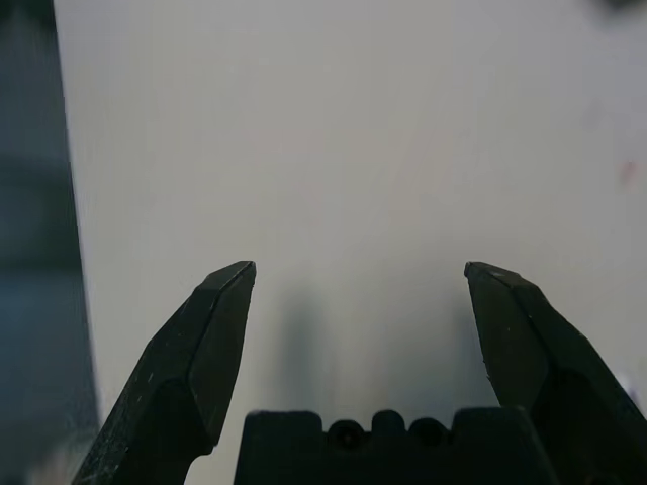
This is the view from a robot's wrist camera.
Looking at this photo, is the spot at (506, 396) or the spot at (116, 162) farther from where the picture was taken?
Answer:
the spot at (116, 162)
Would the spot at (466, 397) be more than 9 centimeters from the camera in this shot? Return a boolean.
Answer:
true
Find the depth of the spot at (140, 258). [centimetres]
Answer:
16.4 centimeters
Distance of the spot at (466, 397) relative to the spot at (292, 22), in centimetres?
Answer:
17.8 centimeters
depth of the spot at (292, 22)
[centimetres]
Answer:
17.5 centimeters
